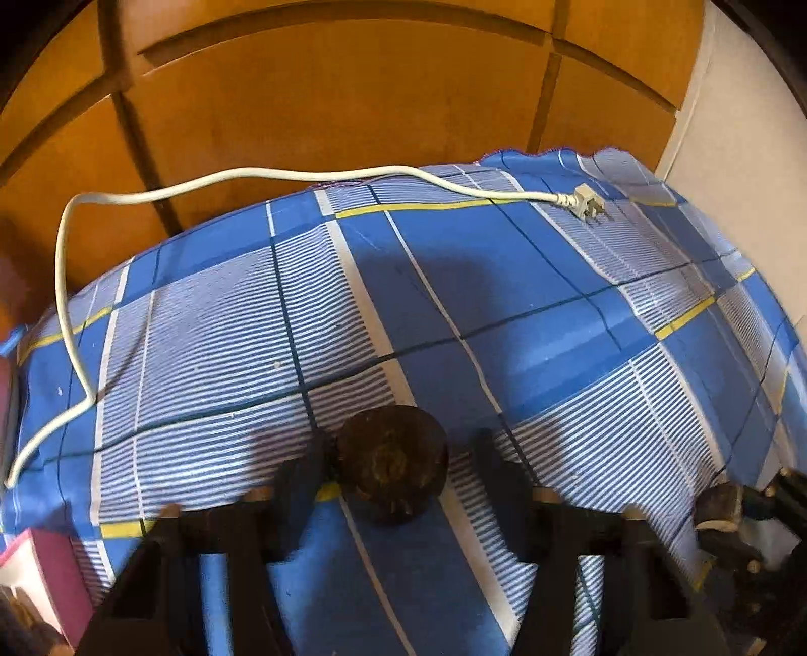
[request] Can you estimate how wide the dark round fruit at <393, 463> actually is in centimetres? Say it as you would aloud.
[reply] four centimetres
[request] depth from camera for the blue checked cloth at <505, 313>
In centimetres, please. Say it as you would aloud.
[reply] sixteen centimetres
